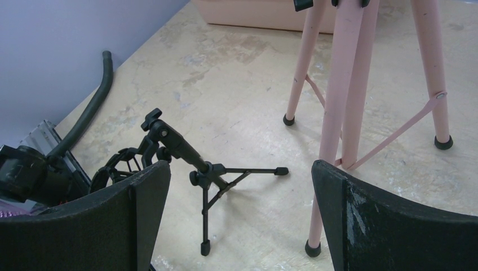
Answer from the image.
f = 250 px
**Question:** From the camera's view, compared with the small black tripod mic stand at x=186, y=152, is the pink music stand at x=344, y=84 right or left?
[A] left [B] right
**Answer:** B

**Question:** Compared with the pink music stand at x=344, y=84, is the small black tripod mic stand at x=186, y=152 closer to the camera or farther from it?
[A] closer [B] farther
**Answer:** B

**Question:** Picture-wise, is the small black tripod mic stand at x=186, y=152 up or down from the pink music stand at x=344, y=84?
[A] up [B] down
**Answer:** B

